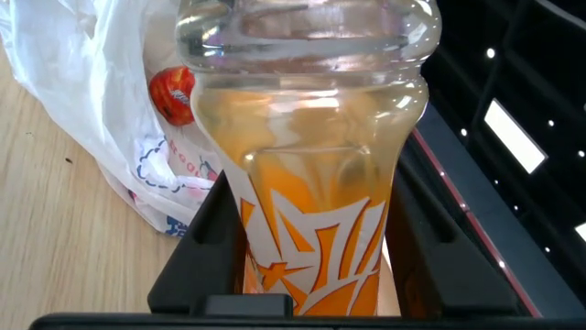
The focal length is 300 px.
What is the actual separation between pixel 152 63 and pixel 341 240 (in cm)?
32.8

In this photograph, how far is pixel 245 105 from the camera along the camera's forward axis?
0.230 ft

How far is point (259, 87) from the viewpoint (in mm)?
69

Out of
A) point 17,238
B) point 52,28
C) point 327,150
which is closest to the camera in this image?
point 327,150

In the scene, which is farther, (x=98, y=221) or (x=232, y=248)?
(x=98, y=221)

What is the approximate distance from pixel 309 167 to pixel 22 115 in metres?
0.190

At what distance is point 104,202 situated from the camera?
0.658 feet

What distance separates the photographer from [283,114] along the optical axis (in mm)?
68

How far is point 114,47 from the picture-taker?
0.217 metres

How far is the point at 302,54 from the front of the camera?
0.067 meters

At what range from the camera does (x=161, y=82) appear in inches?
12.25

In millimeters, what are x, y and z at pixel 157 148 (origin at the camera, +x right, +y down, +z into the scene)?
(-98, -15, 224)

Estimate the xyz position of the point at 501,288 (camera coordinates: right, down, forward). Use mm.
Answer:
(47, 27, 66)

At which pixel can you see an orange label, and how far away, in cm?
(316,247), 8.2 cm

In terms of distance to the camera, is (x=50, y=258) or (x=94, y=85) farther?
(x=94, y=85)

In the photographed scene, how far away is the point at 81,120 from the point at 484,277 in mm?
208

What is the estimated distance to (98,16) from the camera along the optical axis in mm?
209

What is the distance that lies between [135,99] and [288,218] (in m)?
0.199
